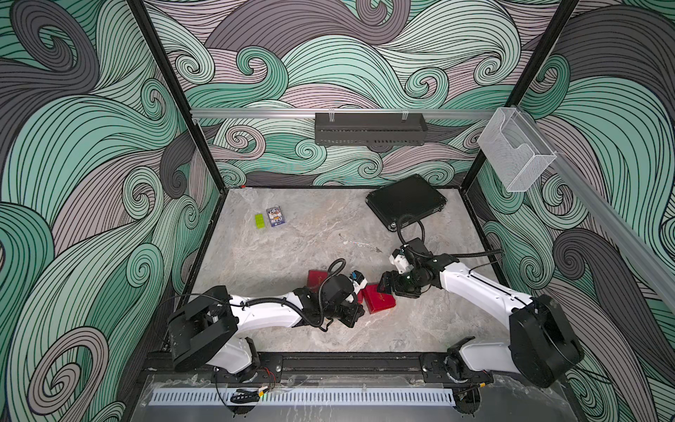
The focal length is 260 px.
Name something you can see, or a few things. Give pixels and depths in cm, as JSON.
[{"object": "green small block", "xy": [260, 222], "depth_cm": 108.7}, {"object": "black base rail", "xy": [428, 368], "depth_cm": 73.6}, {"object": "white slotted cable duct", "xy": [364, 396], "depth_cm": 70.9}, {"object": "small card pack", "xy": [275, 216], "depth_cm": 110.4}, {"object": "black flat case", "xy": [404, 198], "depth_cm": 112.2}]
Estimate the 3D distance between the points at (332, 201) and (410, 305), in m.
0.544
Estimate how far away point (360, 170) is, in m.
1.217
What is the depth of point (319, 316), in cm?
61.6
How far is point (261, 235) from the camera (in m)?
1.059
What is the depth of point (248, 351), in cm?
63.4
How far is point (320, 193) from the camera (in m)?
1.220
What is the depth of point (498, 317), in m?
0.484
